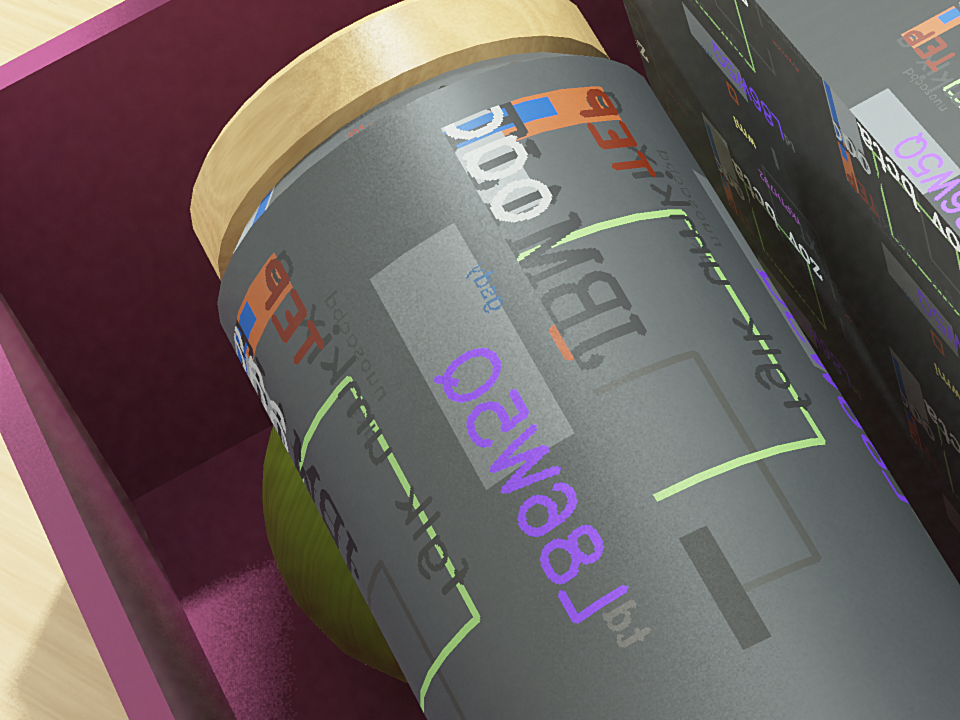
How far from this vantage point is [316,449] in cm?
42.8

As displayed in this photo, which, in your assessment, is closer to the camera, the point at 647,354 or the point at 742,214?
the point at 647,354

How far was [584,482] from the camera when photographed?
0.397 meters

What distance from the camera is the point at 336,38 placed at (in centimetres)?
43.3

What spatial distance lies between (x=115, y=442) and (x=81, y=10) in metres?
0.167

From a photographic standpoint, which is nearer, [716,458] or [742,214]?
[716,458]

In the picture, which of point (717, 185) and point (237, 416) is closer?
point (717, 185)

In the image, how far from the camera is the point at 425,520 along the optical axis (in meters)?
0.409

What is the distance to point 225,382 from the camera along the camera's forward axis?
58.5 cm

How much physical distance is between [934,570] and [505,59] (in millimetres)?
104

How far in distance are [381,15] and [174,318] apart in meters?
0.149

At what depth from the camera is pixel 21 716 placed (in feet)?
1.877

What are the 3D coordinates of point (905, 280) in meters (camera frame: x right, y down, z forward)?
(0.066, -0.012, 0.425)

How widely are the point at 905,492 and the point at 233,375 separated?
154 mm

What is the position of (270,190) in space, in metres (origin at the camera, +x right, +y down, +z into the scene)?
(-0.033, -0.027, 0.437)

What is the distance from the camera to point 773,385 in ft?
1.347

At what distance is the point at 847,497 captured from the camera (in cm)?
40.3

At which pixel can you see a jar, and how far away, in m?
(558, 390), 0.403 m
